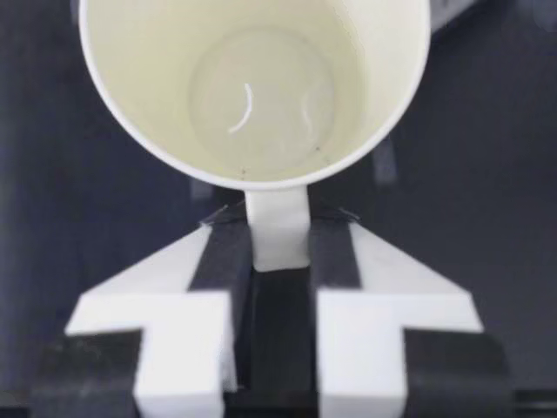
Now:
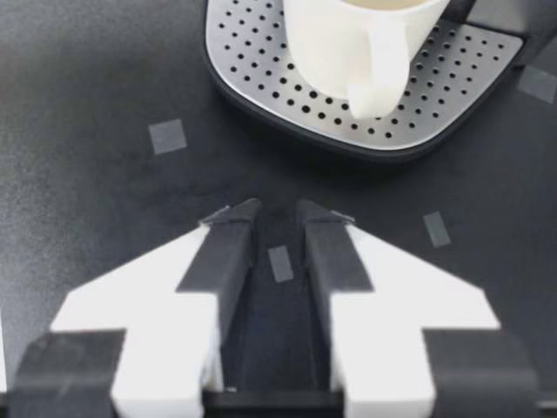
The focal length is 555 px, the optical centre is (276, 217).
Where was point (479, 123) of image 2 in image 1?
[457, 45]
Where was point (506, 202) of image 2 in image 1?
[468, 144]
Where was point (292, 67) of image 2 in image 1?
out of view
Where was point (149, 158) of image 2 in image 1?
[62, 30]
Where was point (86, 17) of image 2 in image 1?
out of view
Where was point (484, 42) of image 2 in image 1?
out of view
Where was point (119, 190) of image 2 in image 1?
[23, 65]
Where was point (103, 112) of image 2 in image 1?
out of view
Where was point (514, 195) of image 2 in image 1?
[478, 137]
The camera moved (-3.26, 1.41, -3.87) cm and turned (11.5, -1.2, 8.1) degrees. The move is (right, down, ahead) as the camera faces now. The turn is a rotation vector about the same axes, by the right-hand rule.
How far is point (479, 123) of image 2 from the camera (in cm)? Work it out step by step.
Same point in image 1: (457, 45)
Lens distortion: small
Corrected for the turn = (457, 45) rotated by (-11.5, 1.2, -8.1) degrees = (444, 137)
Parallax in x = 444 - 479 = -35 px
Pixels from centre = 444 - 276 = 168 px
Depth = (focal length * move right - pixels from centre * move ahead) / parallax = (555 * (-3.26) - 168 * (-3.87)) / (-35) = (-1809.3 - (-650.16)) / (-35) = -1159.14 / (-35) = 33.1 cm
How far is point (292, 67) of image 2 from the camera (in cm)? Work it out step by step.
Same point in image 1: out of view, so can't triangulate
Depth: about 30.7 cm
